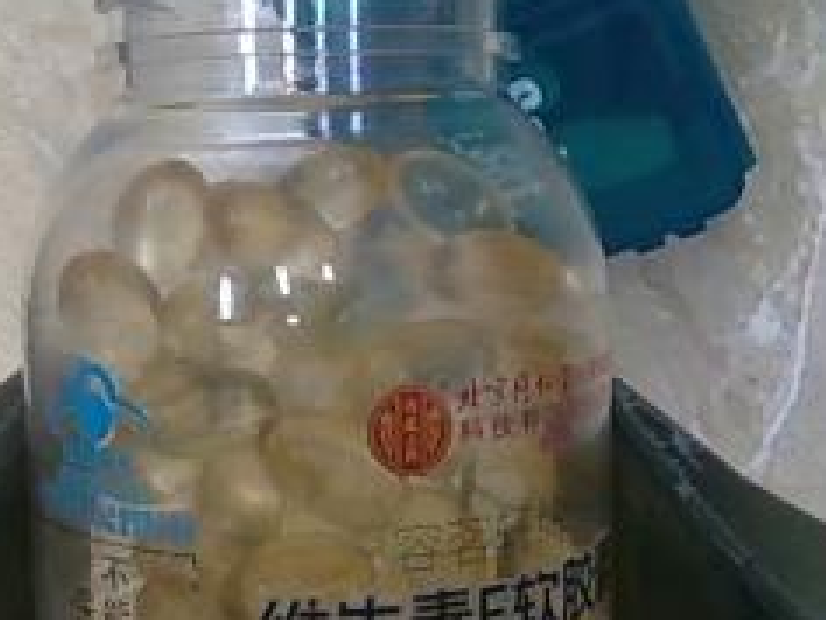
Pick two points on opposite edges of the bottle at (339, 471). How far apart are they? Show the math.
Actual span ~ 4.5 cm
Edge pixels: (37, 476), (608, 468)
Span in pixels = sqrt((608 - 37)**2 + (476 - 468)**2) = 571 px
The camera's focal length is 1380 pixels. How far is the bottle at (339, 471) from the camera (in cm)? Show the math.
Depth = focal length * actual span / span in pixels = 1380 * 4.5 / 571 = 10.9 cm
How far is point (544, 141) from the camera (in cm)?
11.9
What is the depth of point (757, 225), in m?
0.169
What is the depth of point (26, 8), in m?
0.178
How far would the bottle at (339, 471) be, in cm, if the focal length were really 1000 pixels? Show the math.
Depth = focal length * actual span / span in pixels = 1000 * 4.5 / 571 = 7.9 cm
